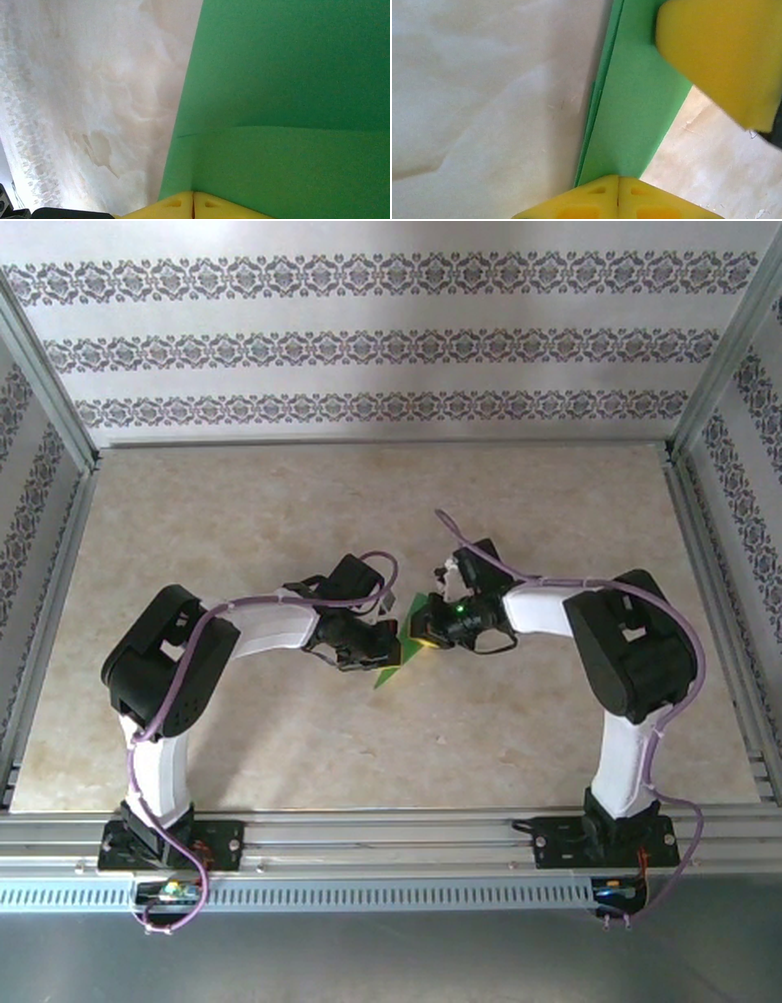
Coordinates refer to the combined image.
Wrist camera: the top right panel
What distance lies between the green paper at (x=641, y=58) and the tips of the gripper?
4.5 centimetres
